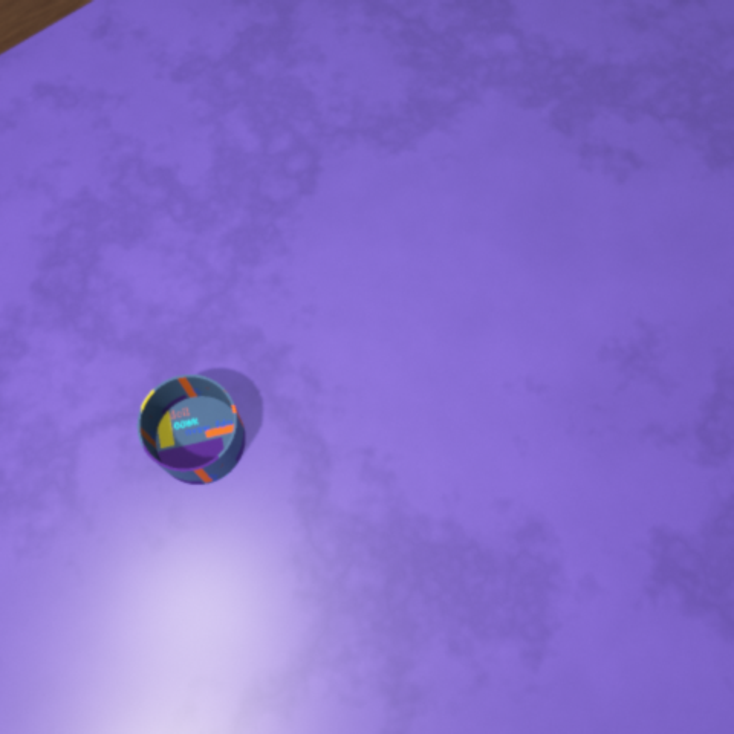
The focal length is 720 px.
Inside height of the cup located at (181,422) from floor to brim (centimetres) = 3.2
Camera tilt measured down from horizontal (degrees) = 71
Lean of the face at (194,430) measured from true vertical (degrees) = 90
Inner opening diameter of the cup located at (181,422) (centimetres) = 4.4
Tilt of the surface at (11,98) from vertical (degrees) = 90
